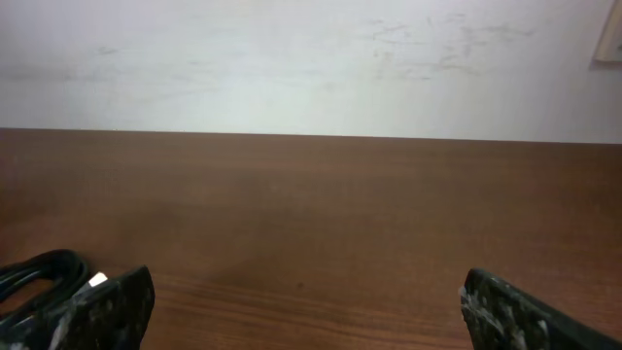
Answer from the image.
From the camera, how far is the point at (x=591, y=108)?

20.8 in.

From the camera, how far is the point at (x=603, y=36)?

18.8 in.

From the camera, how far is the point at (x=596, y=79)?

20.0 in.

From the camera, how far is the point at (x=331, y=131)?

24.8 in.

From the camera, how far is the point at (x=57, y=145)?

26.3 in.

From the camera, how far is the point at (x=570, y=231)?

14.3 in.

